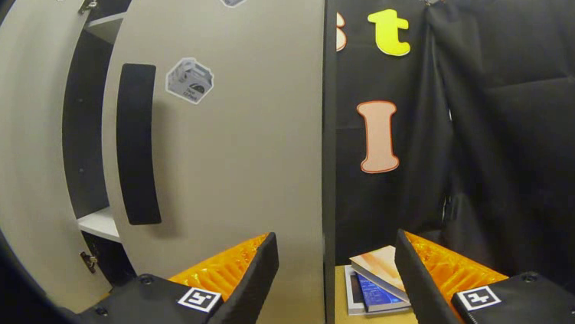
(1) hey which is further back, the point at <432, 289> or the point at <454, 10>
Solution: point at <454, 10>
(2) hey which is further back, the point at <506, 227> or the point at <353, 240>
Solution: point at <353, 240>
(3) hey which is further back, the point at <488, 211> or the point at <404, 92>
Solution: point at <404, 92>
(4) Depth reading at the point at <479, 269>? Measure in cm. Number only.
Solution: 8.0
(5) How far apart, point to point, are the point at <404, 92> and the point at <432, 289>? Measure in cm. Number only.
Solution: 101.2
